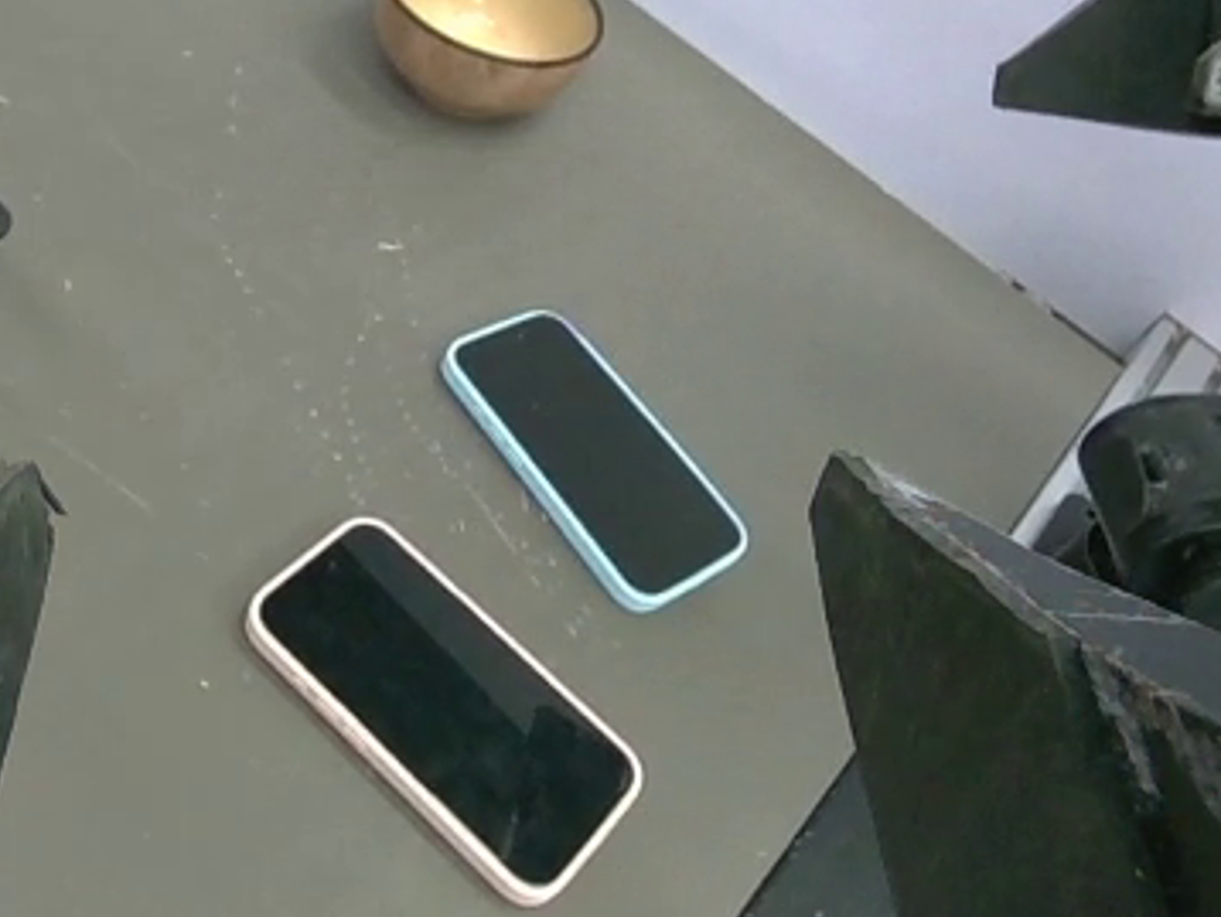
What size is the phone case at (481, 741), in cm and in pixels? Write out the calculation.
Real span: about 15.0 cm
Opposite edges: (293, 566), (594, 847)
Span in pixels = sqrt((594 - 293)^2 + (847 - 566)^2) = 412 px
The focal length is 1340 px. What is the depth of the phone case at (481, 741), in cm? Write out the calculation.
Depth = focal length * real span / span in pixels = 1340 * 15.0 / 412 = 48.8 cm
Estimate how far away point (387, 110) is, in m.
0.737
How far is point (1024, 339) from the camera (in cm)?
76.8
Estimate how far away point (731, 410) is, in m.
0.658
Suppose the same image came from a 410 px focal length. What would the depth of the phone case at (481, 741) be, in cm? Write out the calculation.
Depth = focal length * real span / span in pixels = 410 * 15.0 / 412 = 14.9 cm
